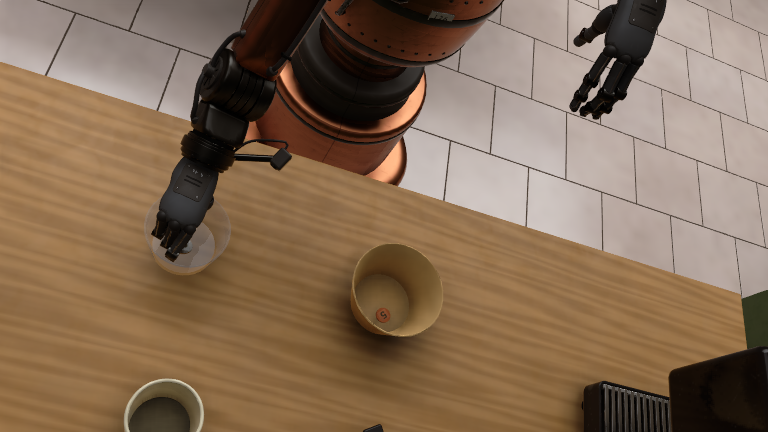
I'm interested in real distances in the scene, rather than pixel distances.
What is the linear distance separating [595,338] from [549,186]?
132.9 centimetres

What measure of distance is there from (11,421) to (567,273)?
80.0 cm

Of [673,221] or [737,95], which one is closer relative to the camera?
[673,221]

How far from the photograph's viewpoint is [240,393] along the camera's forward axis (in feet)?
2.69

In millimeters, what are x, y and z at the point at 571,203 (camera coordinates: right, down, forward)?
(658, -44, 2321)

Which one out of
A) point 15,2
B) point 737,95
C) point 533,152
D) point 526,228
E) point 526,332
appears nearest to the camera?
point 526,332

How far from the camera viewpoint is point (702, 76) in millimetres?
2880

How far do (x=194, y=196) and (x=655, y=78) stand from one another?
8.093 feet

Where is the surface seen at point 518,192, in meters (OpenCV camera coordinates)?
(0.459, -0.080, 2.256)

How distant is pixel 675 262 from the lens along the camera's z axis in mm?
2385

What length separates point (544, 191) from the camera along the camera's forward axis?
90.50 inches

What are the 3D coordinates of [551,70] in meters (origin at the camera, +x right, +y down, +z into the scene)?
(0.647, -0.562, 2.555)

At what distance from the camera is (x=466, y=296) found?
39.02 inches

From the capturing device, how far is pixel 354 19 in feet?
3.93

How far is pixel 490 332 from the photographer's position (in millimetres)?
981

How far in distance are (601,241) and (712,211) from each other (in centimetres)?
58.8

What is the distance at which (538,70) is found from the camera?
8.299 feet

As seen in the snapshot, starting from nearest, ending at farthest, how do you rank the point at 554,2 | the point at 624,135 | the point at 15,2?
the point at 15,2
the point at 624,135
the point at 554,2

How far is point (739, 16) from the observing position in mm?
3172

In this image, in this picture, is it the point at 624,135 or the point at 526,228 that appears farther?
the point at 624,135

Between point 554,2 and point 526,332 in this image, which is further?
point 554,2

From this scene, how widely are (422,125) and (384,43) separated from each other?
1006 mm

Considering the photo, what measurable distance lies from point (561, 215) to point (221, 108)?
67.39 inches
